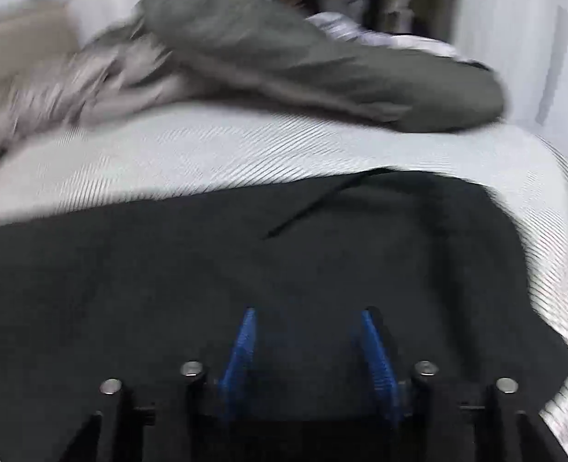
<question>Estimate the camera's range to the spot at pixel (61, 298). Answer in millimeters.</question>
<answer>Around 193 millimeters</answer>
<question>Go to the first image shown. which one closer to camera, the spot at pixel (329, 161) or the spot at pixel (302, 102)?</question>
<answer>The spot at pixel (329, 161)</answer>
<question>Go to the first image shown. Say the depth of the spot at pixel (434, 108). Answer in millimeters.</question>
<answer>Around 403 millimeters</answer>
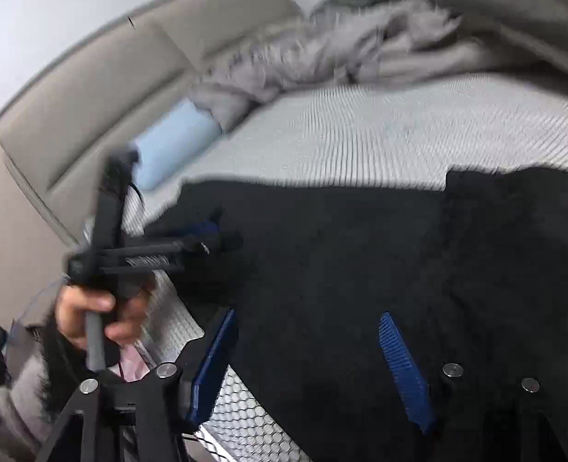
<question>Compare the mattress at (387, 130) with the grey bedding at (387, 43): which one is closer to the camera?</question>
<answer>The mattress</answer>
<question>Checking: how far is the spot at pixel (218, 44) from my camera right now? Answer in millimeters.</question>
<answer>Around 1349 millimeters</answer>
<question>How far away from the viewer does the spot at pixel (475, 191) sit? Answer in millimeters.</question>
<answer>Around 237 millimeters</answer>
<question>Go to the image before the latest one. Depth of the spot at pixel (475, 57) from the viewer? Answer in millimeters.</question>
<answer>Around 1320 millimeters</answer>
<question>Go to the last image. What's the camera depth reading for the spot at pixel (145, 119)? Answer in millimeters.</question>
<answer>Around 1151 millimeters</answer>
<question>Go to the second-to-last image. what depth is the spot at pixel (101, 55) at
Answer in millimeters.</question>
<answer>Around 530 millimeters</answer>
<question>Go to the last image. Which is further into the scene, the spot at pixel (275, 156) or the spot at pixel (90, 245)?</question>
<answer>The spot at pixel (275, 156)</answer>
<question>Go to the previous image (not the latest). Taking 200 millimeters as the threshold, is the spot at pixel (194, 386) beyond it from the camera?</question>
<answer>No</answer>
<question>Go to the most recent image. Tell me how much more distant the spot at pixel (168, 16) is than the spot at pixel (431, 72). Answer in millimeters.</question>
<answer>Around 608 millimeters</answer>
